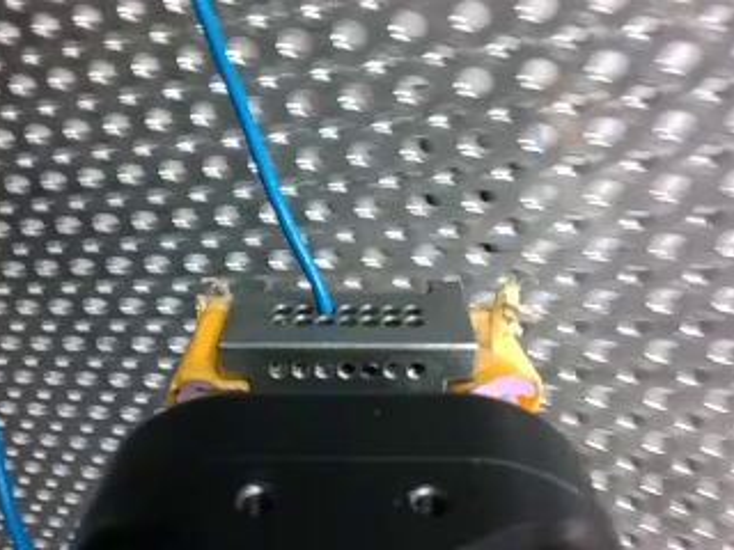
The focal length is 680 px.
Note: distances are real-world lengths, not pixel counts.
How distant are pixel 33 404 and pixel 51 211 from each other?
4.79 inches

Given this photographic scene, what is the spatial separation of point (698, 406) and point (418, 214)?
0.122 metres

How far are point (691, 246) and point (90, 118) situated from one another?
0.746 ft

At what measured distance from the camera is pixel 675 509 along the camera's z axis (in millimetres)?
274

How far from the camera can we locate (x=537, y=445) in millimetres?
82

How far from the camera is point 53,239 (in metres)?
0.307

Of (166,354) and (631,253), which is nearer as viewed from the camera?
(631,253)

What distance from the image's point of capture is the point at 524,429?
0.274ft

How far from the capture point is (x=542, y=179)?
0.233 meters

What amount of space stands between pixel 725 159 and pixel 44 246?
0.275 meters

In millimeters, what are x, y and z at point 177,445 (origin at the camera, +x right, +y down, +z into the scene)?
(-23, 20, 81)

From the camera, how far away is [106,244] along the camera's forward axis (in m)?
0.299

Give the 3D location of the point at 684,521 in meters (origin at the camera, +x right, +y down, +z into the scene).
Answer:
(0.125, 0.097, 0.274)

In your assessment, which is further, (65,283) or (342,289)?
(65,283)

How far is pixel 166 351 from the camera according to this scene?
0.316 metres

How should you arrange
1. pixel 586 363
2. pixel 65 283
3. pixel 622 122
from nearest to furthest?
pixel 622 122
pixel 586 363
pixel 65 283

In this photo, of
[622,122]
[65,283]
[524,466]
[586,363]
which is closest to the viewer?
[524,466]

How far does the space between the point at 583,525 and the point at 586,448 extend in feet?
0.698

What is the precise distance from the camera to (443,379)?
116 millimetres

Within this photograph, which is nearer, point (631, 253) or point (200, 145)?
point (631, 253)

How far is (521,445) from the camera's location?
0.081 meters

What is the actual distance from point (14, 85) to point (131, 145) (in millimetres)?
56

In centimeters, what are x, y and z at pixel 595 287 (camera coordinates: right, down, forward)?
(8.0, 0.4, 24.4)
